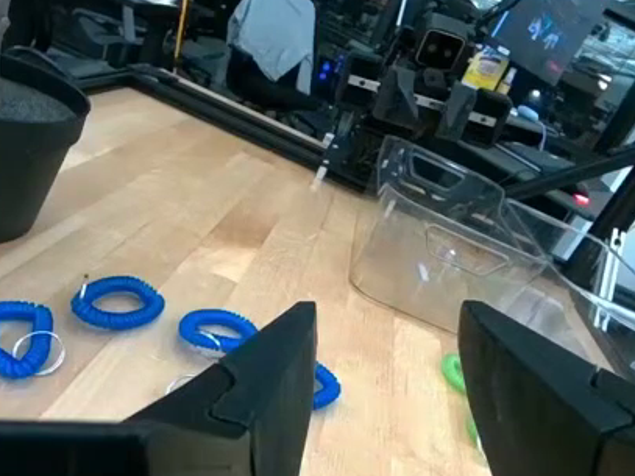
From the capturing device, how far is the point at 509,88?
137.8 cm

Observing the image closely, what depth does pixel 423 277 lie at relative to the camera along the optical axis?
18.20 inches

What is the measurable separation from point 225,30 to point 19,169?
3.299 metres

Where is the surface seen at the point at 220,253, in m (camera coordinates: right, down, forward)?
(-0.083, 0.013, 0.440)

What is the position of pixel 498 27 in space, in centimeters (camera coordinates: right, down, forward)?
(41.6, -48.4, 114.1)

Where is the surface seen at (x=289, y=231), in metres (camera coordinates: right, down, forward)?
(-0.029, -0.007, 0.535)

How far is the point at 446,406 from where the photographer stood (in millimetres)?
381

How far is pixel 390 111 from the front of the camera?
0.545 meters

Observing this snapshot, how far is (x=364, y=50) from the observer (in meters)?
0.539

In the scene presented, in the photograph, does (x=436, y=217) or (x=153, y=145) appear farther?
(x=153, y=145)

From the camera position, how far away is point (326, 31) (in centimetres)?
341.7

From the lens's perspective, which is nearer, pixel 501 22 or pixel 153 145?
pixel 153 145

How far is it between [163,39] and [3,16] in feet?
6.365

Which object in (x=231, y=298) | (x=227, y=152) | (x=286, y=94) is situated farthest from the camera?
(x=286, y=94)

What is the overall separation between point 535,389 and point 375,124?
2.113 ft

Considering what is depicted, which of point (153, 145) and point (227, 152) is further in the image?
point (227, 152)

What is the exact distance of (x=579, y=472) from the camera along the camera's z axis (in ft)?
0.207

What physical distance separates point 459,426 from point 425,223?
0.554ft

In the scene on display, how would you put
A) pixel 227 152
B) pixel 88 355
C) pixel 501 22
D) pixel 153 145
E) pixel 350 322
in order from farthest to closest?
pixel 501 22 → pixel 227 152 → pixel 153 145 → pixel 350 322 → pixel 88 355

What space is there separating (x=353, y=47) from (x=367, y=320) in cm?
29.6

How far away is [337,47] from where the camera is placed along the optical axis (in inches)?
135.56

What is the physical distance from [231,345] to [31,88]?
0.366m

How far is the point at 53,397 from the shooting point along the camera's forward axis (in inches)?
10.01
